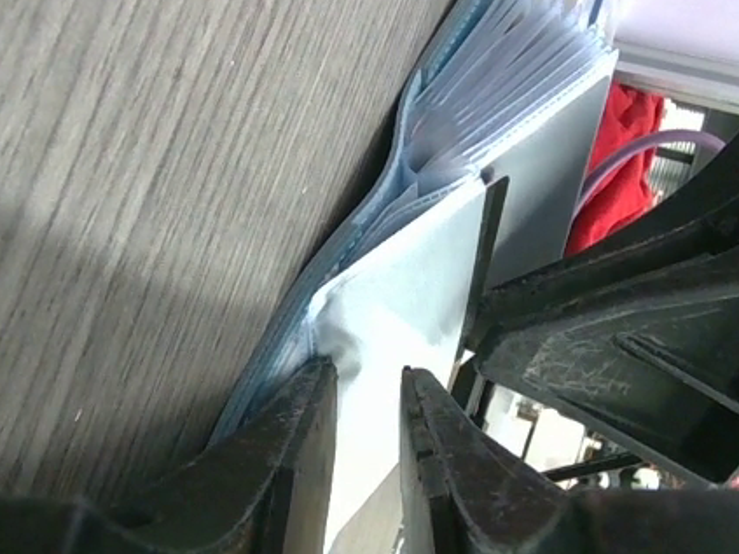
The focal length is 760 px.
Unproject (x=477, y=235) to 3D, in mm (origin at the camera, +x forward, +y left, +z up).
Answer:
(166, -24, 9)

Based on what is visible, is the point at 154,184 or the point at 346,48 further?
the point at 346,48

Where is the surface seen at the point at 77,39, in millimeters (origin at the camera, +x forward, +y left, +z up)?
(66, 26, 21)

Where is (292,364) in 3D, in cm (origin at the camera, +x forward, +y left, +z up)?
(13.3, 1.4, -1.5)

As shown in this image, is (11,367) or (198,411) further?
(198,411)

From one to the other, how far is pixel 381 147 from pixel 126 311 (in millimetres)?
81

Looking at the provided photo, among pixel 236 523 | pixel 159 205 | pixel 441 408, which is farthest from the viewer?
pixel 441 408

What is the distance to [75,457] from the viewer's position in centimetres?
8.6

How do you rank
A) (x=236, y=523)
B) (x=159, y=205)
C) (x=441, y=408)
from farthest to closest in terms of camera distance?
(x=441, y=408), (x=159, y=205), (x=236, y=523)

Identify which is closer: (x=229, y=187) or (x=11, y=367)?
(x=11, y=367)

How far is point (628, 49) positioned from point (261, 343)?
58.1cm

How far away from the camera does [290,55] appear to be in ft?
0.345

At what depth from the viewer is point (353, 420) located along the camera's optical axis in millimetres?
165

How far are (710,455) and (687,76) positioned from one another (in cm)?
48.6

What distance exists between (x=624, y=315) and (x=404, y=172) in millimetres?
70

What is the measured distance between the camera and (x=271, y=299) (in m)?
0.125

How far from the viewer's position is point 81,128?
0.231 feet

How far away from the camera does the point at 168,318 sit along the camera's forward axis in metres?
0.096

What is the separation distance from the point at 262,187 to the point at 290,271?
0.92 inches

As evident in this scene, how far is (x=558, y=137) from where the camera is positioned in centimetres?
17.6

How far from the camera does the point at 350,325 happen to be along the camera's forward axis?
14.5cm

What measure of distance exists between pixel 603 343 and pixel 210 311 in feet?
0.371

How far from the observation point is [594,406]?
0.194 metres
